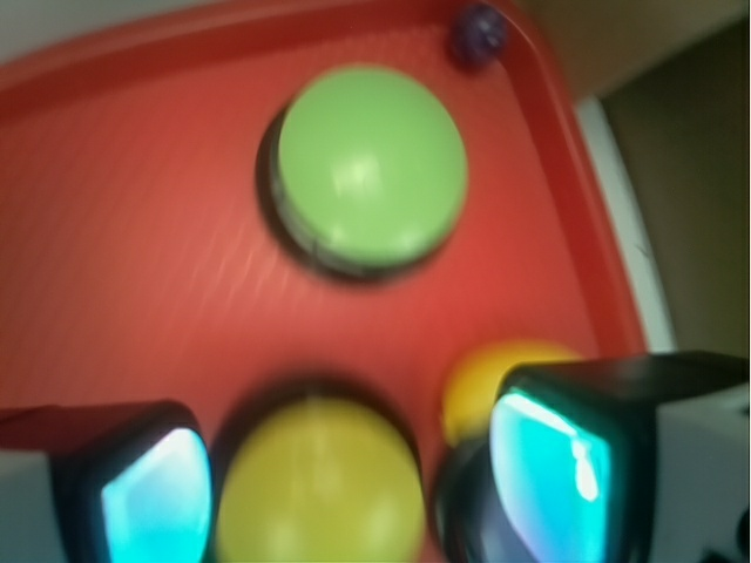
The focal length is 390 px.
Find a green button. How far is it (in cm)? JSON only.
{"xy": [370, 165], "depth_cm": 13.8}
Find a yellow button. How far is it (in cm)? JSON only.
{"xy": [318, 488], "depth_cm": 12.3}
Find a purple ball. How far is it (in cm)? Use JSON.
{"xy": [479, 33], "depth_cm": 16.3}
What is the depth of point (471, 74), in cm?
18.5
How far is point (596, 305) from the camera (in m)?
0.188
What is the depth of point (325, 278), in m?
0.165
